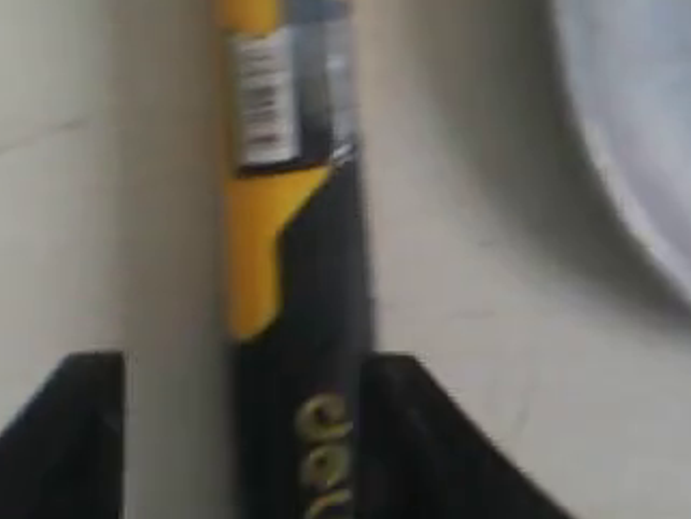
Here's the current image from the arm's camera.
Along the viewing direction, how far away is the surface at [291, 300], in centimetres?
Approx. 19.9 centimetres.
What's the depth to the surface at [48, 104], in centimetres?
Approx. 19.7 centimetres.
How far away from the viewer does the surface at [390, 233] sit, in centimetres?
Approx. 22.2 centimetres.
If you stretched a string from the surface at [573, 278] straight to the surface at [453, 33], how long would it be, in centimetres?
Approx. 6.0 centimetres.
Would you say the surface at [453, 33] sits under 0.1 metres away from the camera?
Nope.
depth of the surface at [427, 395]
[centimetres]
Approx. 11.3 centimetres.
